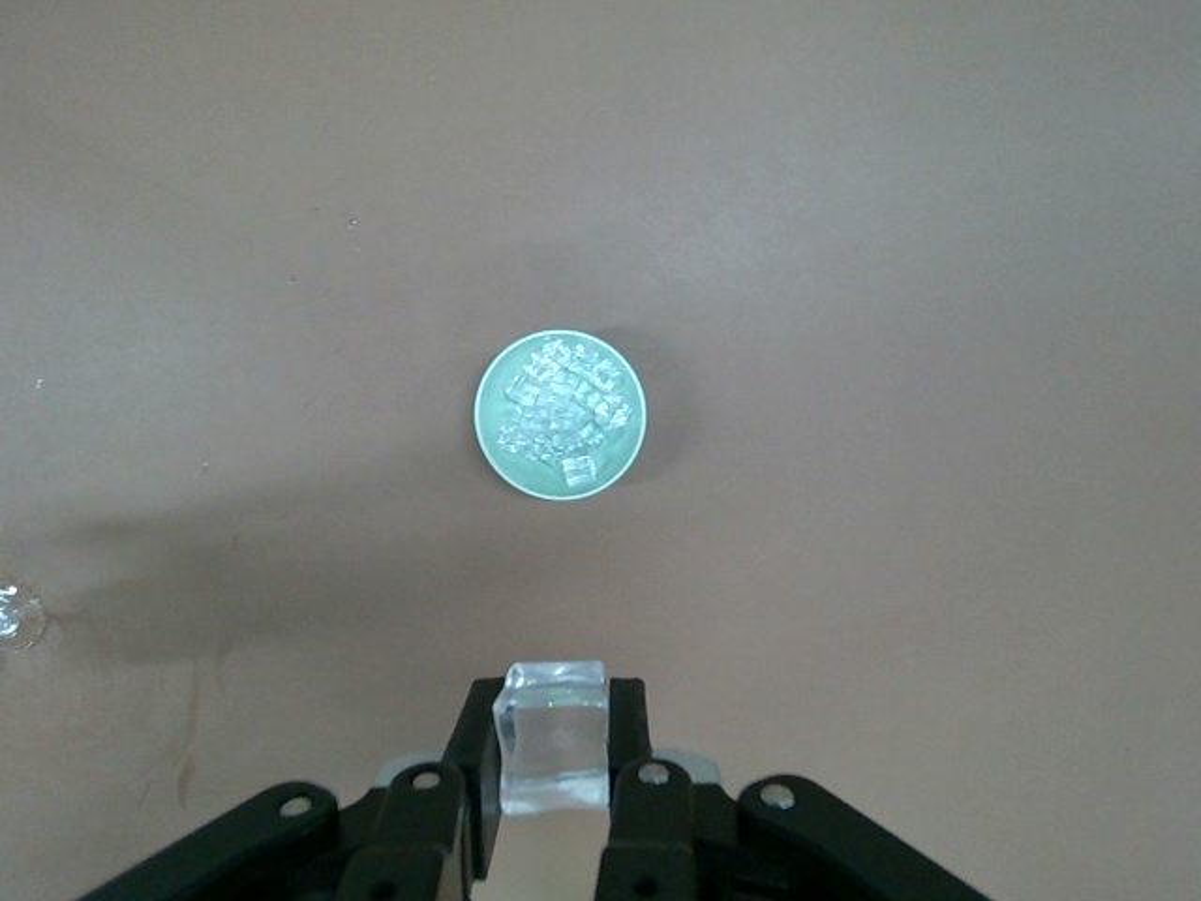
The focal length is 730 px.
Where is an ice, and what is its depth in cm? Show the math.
Position in the image: (552, 738)
Edge pixels: (547, 663), (557, 809)
Apparent size = √((557 − 547)² + (809 − 663)²) = 146 px
Physical size ≈ 2.9 cm
Depth = focal length × physical size / apparent size = 730 × 2.9 / 146 = 14.5 cm
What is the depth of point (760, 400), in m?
0.609
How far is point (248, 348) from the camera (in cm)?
61.4
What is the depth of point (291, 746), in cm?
68.1
